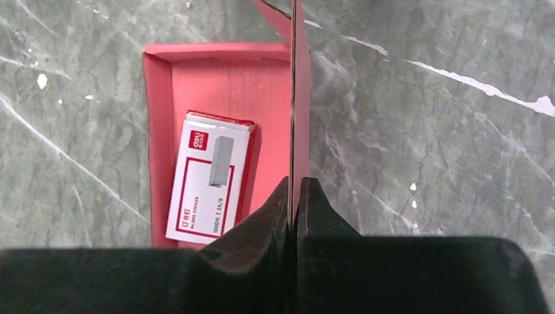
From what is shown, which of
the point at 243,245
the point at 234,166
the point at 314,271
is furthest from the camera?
the point at 234,166

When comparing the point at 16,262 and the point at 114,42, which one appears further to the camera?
the point at 114,42

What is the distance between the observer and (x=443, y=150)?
8.52 inches

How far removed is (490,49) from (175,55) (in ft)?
0.59

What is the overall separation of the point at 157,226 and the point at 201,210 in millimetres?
29

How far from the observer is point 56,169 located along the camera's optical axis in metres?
0.24

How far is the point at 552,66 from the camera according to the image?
20.3 centimetres

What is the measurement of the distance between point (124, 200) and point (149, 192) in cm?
1.6

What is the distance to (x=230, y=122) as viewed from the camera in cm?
20.9

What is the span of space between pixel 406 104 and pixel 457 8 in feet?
0.20

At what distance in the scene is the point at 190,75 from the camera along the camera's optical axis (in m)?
0.22

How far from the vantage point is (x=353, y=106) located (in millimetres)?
217

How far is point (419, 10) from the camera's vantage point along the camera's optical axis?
0.21 m

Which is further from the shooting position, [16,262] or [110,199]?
[110,199]

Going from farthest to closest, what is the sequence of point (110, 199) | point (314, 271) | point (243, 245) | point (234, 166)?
point (110, 199), point (234, 166), point (243, 245), point (314, 271)

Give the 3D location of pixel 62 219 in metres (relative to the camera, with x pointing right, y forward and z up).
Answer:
(-0.130, 0.243, -0.038)

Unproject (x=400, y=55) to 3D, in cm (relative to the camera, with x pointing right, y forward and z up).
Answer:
(7.2, 21.1, 5.9)

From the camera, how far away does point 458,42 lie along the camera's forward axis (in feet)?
0.68

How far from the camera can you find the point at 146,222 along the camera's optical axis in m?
0.24

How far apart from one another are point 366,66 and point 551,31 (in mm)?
111

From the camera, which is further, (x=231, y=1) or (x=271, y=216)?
(x=231, y=1)

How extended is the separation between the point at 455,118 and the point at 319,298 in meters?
0.21

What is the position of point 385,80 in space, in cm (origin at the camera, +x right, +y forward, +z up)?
(6.3, 21.3, 4.5)
